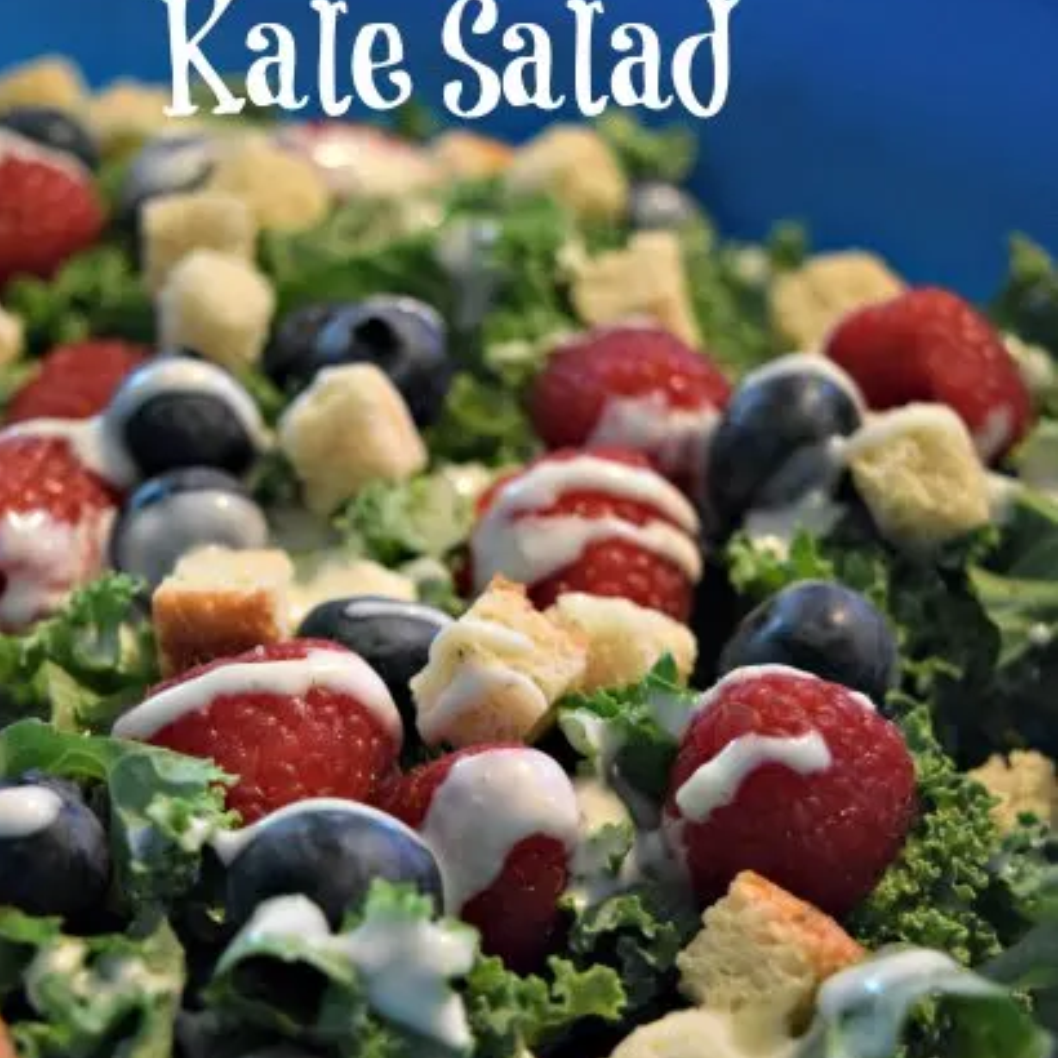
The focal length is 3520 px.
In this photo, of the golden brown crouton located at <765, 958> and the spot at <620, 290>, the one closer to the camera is the golden brown crouton located at <765, 958>.
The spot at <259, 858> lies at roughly 10.1in from the camera.
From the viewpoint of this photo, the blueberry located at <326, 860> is 10.0in away.
